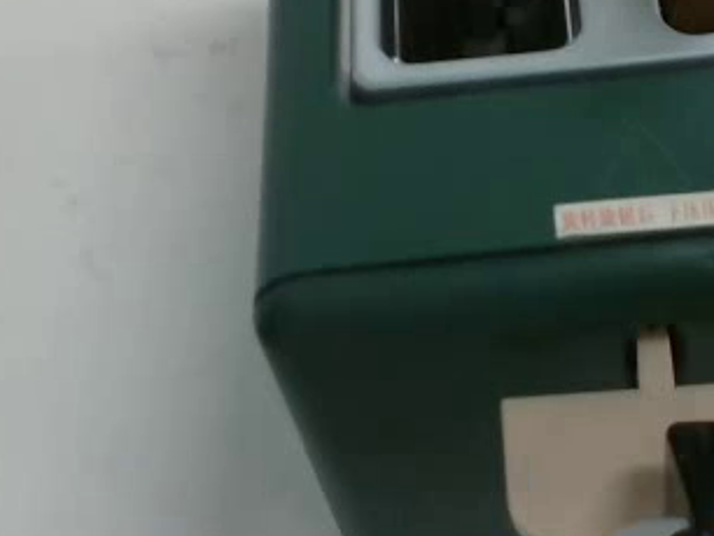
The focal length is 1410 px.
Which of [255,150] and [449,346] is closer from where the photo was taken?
[449,346]

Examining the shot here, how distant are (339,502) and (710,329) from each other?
8.7cm

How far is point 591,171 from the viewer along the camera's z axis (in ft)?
0.738

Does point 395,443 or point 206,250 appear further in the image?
point 206,250

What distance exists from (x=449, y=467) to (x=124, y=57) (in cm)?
27.1

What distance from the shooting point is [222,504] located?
387 mm

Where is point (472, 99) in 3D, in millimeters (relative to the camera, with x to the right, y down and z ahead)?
(19, -28, 238)

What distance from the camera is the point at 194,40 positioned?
0.489m

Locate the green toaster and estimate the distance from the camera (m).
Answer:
(677,285), 0.216 m

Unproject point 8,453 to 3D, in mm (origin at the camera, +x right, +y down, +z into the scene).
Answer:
(-98, 53, 408)

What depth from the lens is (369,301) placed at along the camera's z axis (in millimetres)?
222

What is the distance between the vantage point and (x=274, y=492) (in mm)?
387

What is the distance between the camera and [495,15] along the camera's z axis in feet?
1.233

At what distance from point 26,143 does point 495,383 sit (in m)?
0.278

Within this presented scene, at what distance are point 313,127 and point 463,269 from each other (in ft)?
0.130

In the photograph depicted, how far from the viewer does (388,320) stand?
0.223m

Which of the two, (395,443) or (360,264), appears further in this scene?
(395,443)

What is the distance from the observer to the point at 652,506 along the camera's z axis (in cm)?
20.7

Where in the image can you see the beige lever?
[656, 457]
